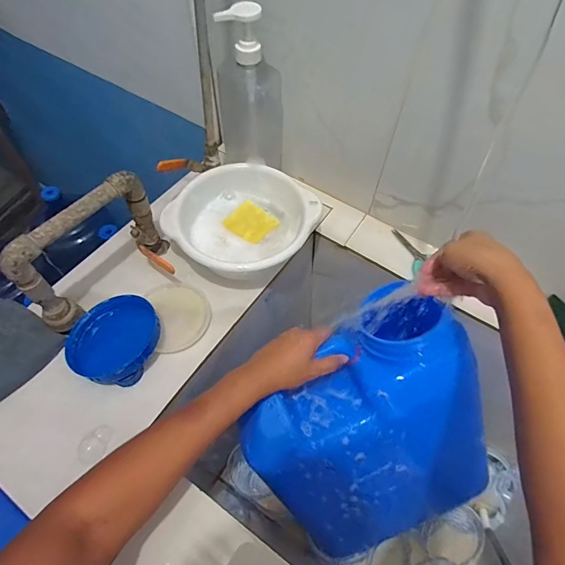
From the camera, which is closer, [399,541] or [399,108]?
[399,108]

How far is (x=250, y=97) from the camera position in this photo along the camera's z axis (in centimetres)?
58.4

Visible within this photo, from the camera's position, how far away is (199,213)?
0.640 meters

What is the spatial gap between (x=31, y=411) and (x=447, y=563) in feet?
2.622

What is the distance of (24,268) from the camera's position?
44.0 cm

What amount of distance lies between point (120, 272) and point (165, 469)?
354 millimetres

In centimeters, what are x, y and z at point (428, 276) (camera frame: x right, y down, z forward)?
(17.2, -0.7, 45.7)

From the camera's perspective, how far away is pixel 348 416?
0.493 meters

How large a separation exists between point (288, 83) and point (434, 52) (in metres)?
0.236

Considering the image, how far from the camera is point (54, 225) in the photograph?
45.4 centimetres

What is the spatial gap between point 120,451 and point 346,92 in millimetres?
566

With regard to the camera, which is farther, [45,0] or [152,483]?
[45,0]

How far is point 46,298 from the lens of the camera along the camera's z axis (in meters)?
0.492

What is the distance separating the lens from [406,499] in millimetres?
576

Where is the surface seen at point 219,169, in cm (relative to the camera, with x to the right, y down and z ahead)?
(-10.3, -18.5, 63.3)

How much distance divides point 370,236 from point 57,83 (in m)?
1.230

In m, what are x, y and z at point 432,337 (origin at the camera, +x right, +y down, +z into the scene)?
(0.180, 0.066, 0.465)

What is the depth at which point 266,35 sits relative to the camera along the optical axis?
56.9 centimetres

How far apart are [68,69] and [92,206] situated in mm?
962

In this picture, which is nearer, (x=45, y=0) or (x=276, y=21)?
(x=276, y=21)

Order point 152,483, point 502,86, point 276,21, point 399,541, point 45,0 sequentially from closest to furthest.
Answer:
1. point 152,483
2. point 502,86
3. point 276,21
4. point 399,541
5. point 45,0

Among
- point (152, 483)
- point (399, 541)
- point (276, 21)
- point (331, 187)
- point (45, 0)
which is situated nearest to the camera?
point (152, 483)

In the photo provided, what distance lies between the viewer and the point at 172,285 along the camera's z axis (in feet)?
1.954
